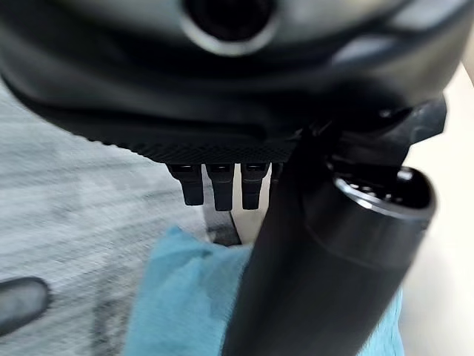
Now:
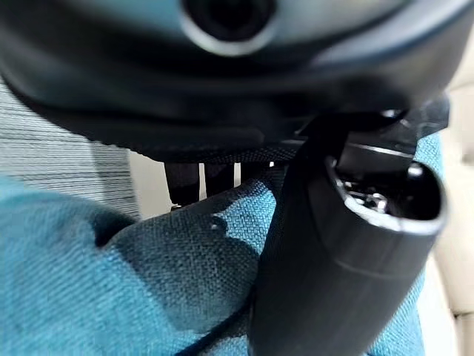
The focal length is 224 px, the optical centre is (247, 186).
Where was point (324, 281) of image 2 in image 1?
on the gripper
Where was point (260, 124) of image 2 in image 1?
on the gripper
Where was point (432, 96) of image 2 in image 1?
on the gripper
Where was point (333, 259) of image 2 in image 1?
on the gripper
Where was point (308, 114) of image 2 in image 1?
on the gripper
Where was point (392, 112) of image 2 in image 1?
on the gripper
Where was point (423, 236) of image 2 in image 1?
on the gripper
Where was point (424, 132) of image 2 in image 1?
on the gripper
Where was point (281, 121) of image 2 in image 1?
on the gripper
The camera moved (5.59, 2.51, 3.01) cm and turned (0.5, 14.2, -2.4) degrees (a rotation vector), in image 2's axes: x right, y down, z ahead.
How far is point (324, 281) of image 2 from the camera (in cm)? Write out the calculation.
In image 1: it moves with the camera, so can't triangulate
Depth: about 7.1 cm
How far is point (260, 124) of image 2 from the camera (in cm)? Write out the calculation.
In image 1: it moves with the camera, so can't triangulate
Depth: about 6.3 cm
